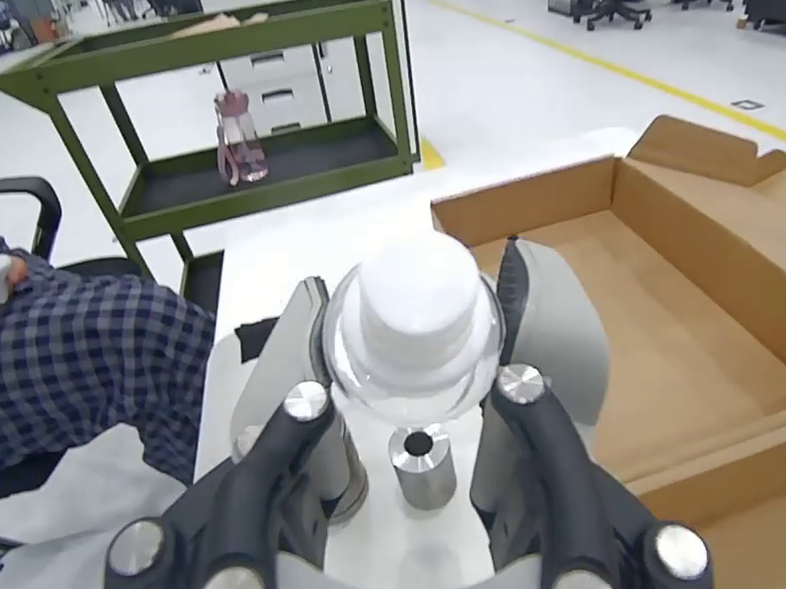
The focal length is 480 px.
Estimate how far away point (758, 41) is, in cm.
307.9
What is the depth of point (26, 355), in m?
0.474
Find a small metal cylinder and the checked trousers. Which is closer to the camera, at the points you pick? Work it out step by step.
Small metal cylinder: at (422, 463), depth ≈ 28.2 cm
Checked trousers: at (9, 359), depth ≈ 47.1 cm
Comparison: 28.2 < 47.1
Closer to the camera: small metal cylinder
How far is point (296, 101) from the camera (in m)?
1.909
